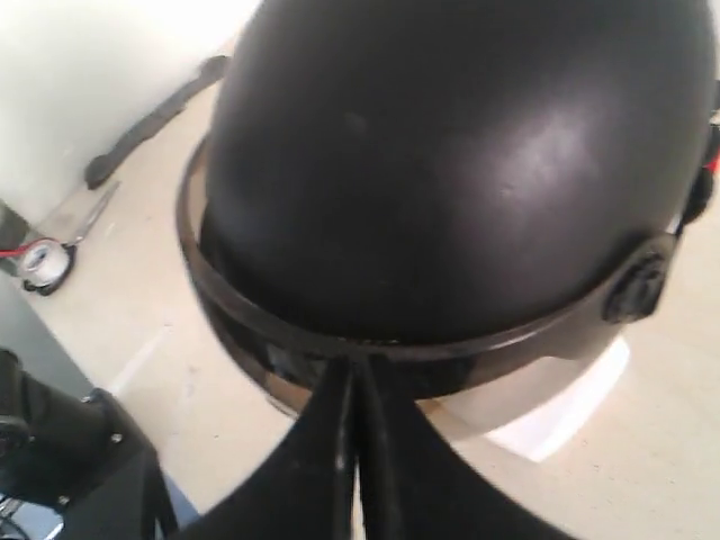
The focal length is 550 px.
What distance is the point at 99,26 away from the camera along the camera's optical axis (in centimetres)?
87.1

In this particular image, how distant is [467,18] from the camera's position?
179mm

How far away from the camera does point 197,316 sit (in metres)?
0.666

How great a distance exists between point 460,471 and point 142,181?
887 mm

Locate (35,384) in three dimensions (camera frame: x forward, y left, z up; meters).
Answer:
(0.525, 0.303, -0.127)

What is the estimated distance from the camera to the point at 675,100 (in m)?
0.199

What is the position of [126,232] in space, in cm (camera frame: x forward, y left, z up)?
(81.7, 34.0, 2.5)

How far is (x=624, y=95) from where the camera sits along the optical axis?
185 millimetres

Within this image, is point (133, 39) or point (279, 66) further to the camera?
point (133, 39)

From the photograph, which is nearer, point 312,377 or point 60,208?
point 312,377

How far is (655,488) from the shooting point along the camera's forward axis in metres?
0.404

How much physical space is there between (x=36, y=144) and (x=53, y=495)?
1.866ft

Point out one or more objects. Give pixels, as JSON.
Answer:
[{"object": "round side pivot knob", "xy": [636, 287]}]

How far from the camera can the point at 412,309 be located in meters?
0.181

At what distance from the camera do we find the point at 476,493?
0.227ft

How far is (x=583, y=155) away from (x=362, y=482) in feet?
0.421

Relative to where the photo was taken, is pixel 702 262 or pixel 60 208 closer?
pixel 702 262

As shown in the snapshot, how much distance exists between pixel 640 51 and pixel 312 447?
0.176 meters
